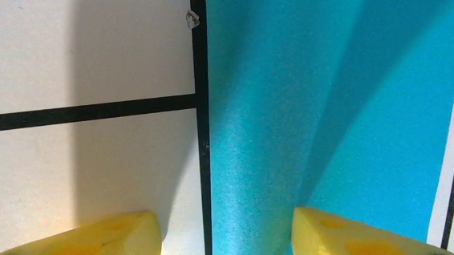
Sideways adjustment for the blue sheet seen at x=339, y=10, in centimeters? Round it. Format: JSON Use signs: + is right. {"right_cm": 3}
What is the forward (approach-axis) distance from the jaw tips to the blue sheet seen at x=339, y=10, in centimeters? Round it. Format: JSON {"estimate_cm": 2}
